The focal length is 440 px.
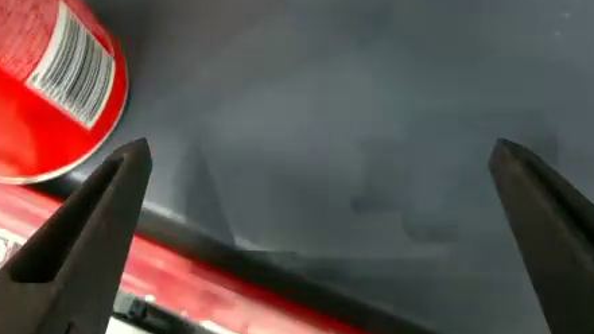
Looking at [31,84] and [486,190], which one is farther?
[486,190]

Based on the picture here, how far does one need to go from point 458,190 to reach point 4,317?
13.1 centimetres

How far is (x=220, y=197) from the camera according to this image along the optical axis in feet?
0.492

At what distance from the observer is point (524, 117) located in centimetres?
15.9

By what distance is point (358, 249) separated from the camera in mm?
146

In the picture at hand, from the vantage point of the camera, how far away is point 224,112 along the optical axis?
0.521 ft

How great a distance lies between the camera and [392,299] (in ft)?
0.471

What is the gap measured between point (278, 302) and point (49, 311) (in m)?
0.082

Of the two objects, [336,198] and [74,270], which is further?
[336,198]

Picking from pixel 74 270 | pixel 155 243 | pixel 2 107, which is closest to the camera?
pixel 74 270

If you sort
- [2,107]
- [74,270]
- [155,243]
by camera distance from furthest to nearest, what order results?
[155,243], [2,107], [74,270]

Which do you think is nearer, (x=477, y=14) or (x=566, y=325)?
(x=566, y=325)

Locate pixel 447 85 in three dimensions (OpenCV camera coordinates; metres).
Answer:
(0.055, -0.029, 0.162)

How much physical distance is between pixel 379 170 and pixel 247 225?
0.160ft

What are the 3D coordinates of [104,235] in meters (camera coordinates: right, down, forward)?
(-0.042, 0.015, 0.095)

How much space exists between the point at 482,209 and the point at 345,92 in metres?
0.062

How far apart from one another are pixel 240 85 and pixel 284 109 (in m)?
0.019

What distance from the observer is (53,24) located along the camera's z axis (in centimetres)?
11.6

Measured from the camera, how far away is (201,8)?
6.75 inches

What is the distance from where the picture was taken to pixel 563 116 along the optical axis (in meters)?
0.159

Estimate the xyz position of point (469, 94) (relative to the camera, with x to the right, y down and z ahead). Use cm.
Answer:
(6.2, -2.6, 16.1)

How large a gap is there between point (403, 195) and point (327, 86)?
0.048 meters

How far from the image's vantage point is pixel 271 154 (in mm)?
154
